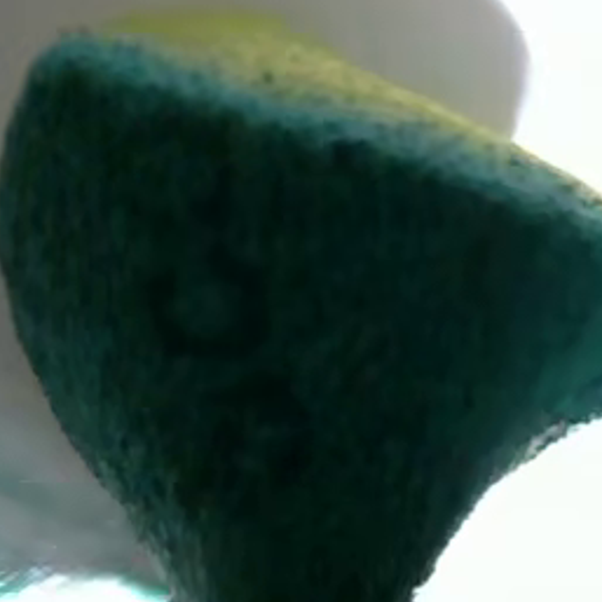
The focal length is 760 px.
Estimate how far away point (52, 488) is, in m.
0.092
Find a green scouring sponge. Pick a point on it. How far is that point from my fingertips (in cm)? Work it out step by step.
Where the fingertips would meet: at (277, 574), depth ≈ 9.5 cm
Green scouring sponge: at (336, 303), depth ≈ 6.3 cm
Forward = object depth - fingertip depth = 6.3 - 9.5 = -3.2 cm
Right of the fingertips ≈ 0.5 cm
Down from the fingertips ≈ -3.4 cm
Total distance = √(forward² + right² + down²) = √((-3.2)² + 0.5² + (-3.4)²) = 4.7 cm
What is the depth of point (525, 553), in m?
0.131
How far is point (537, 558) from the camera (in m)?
0.131
